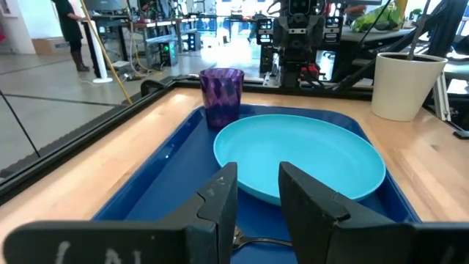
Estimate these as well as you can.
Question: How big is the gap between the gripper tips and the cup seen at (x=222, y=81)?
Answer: approximately 34.3cm

